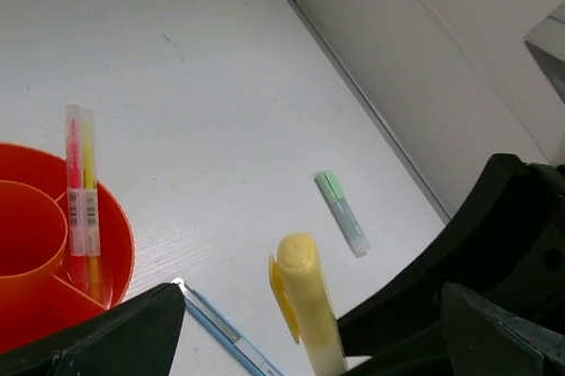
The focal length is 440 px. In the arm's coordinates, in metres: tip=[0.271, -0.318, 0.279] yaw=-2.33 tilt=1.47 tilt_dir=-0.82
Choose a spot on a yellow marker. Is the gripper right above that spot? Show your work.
Yellow marker: at (298, 287)
Where the gripper would land: (305, 295)
Error right in the picture ≈ -0.003 m
Error up in the picture ≈ 0.002 m
Picture right, in the arm's axes = (cos(yaw), sin(yaw)) = (cos(-2.33), sin(-2.33)) = (-0.688, -0.725)
Picture up, in the arm's axes = (-sin(yaw), cos(yaw)) = (0.725, -0.688)
Move = error right × picture right + error up × picture up = -0.003 × (-0.688, -0.725) + 0.002 × (0.725, -0.688) = (0.004, 0.001) m
Target = tip + move = (0.271, -0.318) + (0.004, 0.001) = (0.275, -0.317) m
Distance to move = √(0.004² + 0.001²) = 0.004 m
Lined up (within 0.02 m)? 0.004 < 0.02, so yes
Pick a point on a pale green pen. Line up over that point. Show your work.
Pale green pen: at (326, 179)
Where the gripper would land: (305, 295)
Error right in the picture ≈ 0.162 m
Error up in the picture ≈ 0.307 m
Picture right, in the arm's axes = (cos(yaw), sin(yaw)) = (cos(-2.33), sin(-2.33)) = (-0.688, -0.725)
Picture up, in the arm's axes = (-sin(yaw), cos(yaw)) = (0.725, -0.688)
Move = error right × picture right + error up × picture up = 0.162 × (-0.688, -0.725) + 0.307 × (0.725, -0.688) = (0.111, -0.329) m
Target = tip + move = (0.271, -0.318) + (0.111, -0.329) = (0.382, -0.647) m
Distance to move = √(0.111² + (-0.329)²) = 0.347 m
Lined up before moving (within 0.02 m)? 0.347 ≥ 0.02, so no
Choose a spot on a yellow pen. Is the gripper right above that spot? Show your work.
Yellow pen: at (86, 148)
Where the gripper would land: (305, 295)
Error right in the picture ≈ -0.092 m
Error up in the picture ≈ 0.145 m
Picture right, in the arm's axes = (cos(yaw), sin(yaw)) = (cos(-2.33), sin(-2.33)) = (-0.688, -0.725)
Picture up, in the arm's axes = (-sin(yaw), cos(yaw)) = (0.725, -0.688)
Move = error right × picture right + error up × picture up = -0.092 × (-0.688, -0.725) + 0.145 × (0.725, -0.688) = (0.168, -0.033) m
Target = tip + move = (0.271, -0.318) + (0.168, -0.033) = (0.439, -0.351) m
Distance to move = √(0.168² + (-0.033)²) = 0.171 m
Lined up (within 0.02 m)? 0.171 ≥ 0.02, so no
